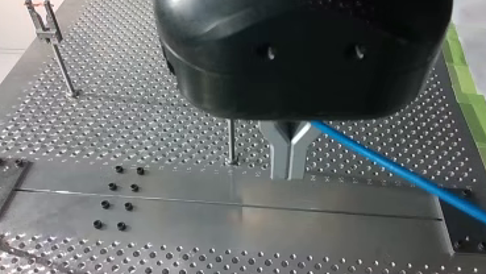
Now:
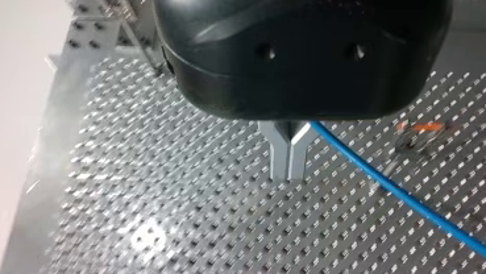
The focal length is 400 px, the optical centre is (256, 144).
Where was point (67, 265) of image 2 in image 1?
out of view
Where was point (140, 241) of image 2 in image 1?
out of view
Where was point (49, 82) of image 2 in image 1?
out of view
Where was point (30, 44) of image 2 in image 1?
out of view
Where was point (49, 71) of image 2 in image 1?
out of view
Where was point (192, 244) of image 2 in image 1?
out of view
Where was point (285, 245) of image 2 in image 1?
out of view
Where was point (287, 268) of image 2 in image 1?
out of view
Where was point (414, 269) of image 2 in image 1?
out of view
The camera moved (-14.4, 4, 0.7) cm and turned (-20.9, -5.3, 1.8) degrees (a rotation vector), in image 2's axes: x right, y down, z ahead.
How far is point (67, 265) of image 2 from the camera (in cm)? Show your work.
In image 1: out of view, so can't triangulate
Depth by eye ≈ 43.8 cm
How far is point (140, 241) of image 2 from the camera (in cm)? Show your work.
In image 1: out of view, so can't triangulate
Depth by eye ≈ 44.1 cm
